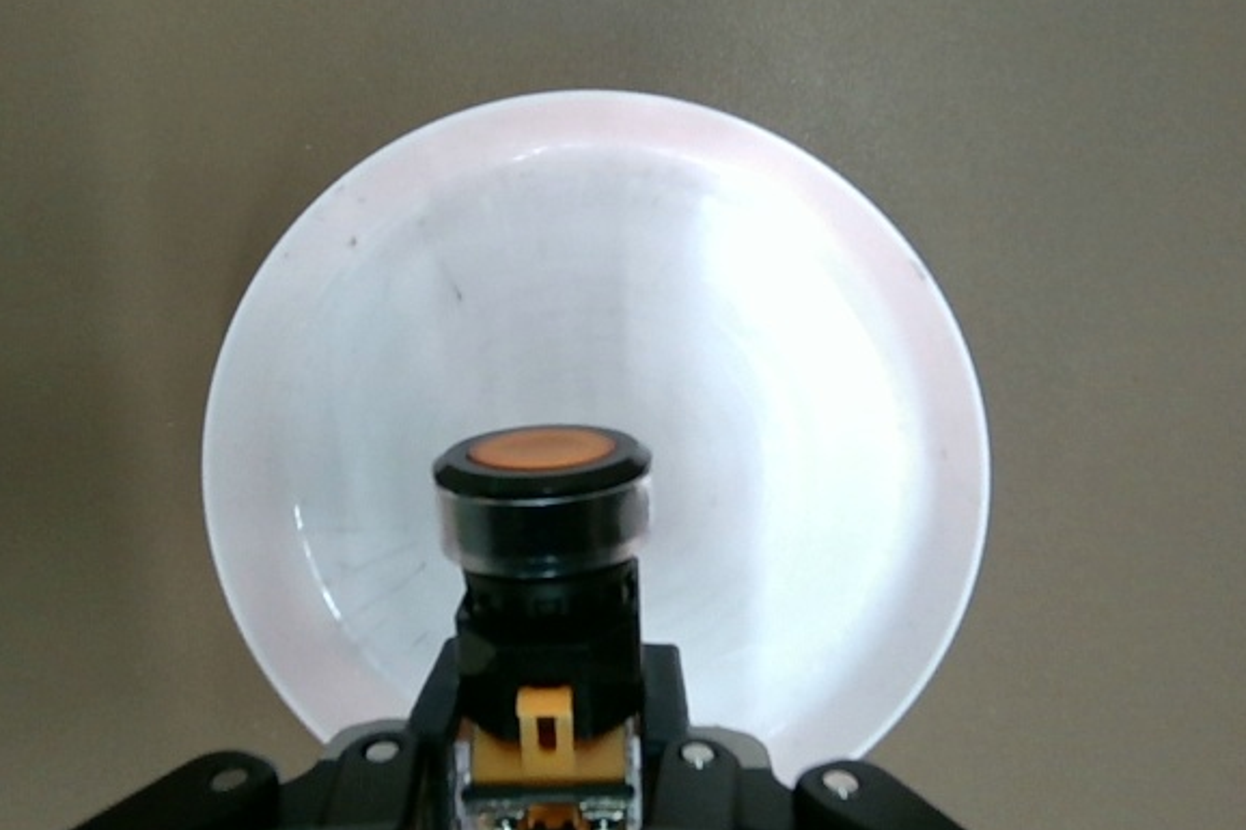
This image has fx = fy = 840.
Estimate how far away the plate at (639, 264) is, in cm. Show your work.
Physical size ~ 18.4 cm
Edge pixels: (212, 393), (988, 458)
Size in pixels = sqrt((988 - 212)**2 + (458 - 393)**2) = 779 px
Depth = focal length * physical size / size in pixels = 840 * 18.4 / 779 = 19.8 cm
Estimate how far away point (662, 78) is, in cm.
19.7
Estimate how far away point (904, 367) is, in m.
0.20
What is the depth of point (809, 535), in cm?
21.1
